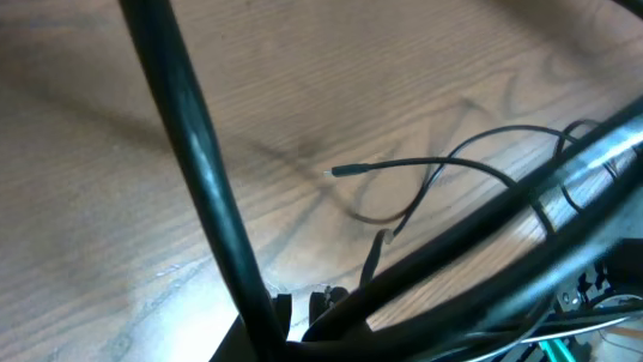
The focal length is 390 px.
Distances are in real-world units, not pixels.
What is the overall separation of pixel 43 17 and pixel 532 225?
1.591ft

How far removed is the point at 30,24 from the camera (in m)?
0.238

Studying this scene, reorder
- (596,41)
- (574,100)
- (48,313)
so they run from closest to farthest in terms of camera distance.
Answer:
(48,313) < (574,100) < (596,41)

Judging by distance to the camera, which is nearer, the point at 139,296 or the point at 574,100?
the point at 139,296

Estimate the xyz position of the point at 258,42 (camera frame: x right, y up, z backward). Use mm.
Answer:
(-52, 112, -311)

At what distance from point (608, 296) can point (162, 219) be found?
45.9cm

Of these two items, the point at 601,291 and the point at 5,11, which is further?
the point at 601,291

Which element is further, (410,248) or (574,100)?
(574,100)

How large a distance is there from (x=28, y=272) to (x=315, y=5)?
296 mm

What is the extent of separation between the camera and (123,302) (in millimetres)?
249

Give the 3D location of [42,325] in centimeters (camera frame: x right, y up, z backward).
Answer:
(-17.0, -8.8, -22.7)

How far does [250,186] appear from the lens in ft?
0.972

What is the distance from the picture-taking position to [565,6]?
0.514 metres

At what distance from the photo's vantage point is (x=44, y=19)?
0.795 ft

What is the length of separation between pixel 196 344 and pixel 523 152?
0.389 meters

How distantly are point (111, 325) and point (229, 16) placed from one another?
0.240 metres

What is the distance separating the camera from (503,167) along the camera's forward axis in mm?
428

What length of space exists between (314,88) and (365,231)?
13.1cm

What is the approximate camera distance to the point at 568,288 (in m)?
0.414

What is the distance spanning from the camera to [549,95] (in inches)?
18.84

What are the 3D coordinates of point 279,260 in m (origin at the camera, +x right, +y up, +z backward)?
(-0.033, -0.061, -0.301)

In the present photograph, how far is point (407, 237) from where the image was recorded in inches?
14.15

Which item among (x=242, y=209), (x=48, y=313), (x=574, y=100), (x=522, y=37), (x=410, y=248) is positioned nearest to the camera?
(x=48, y=313)
